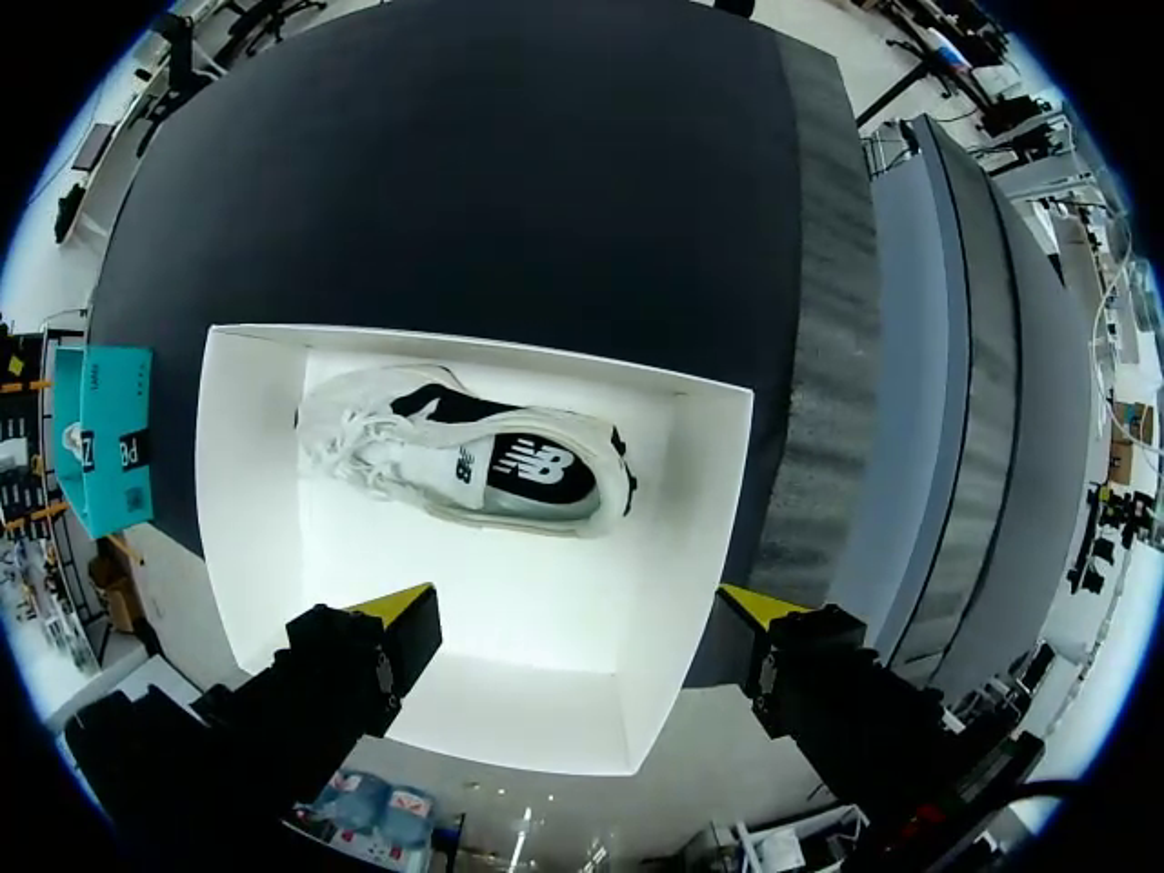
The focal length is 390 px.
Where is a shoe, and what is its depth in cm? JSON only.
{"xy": [406, 435], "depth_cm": 24.3}
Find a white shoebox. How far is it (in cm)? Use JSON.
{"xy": [555, 673], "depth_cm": 35.0}
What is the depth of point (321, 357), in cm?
31.6
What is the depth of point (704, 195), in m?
0.307
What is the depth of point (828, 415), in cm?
33.7
